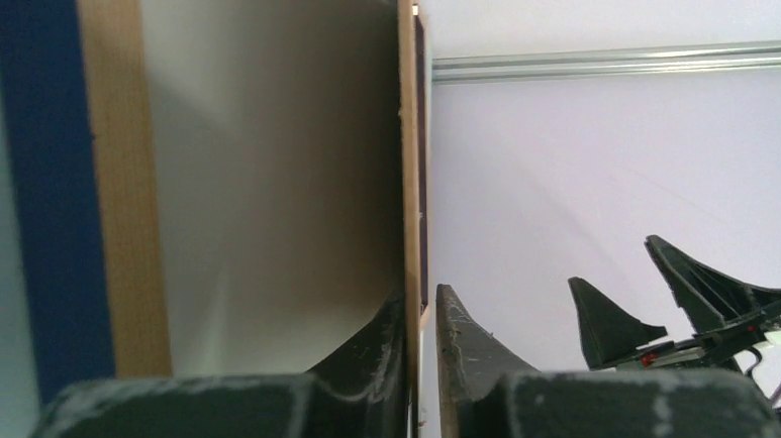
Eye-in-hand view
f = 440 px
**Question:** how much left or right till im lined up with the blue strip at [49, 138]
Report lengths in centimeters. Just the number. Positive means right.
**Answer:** -7.7

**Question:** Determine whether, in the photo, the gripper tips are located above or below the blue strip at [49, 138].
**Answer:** below

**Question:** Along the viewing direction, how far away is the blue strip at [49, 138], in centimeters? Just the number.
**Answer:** 8.8

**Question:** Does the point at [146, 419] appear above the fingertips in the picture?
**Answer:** no

